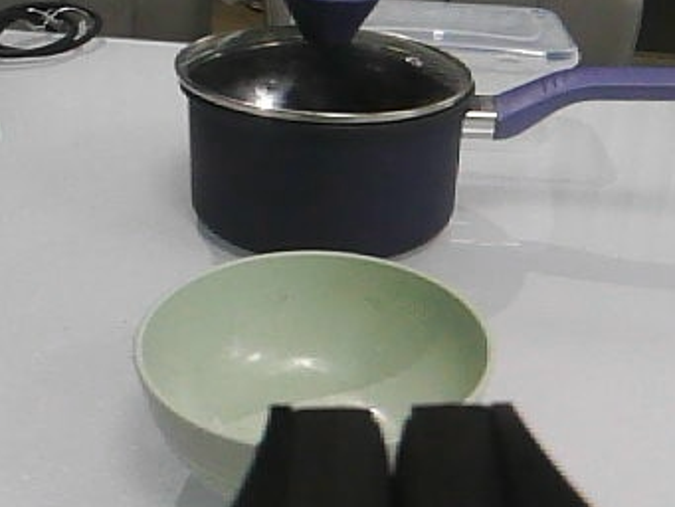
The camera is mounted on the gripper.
(1) Is the spot at pixel 52,377 more remote from the camera than the spot at pixel 527,161? Write 1 for yes and 0 for no.
Solution: 0
(2) Between the spot at pixel 54,305 and the spot at pixel 204,472, what's closest to the camera?
Solution: The spot at pixel 204,472.
(3) Depth reading at the green bowl at 311,353? Use m.
Solution: 0.442 meters.
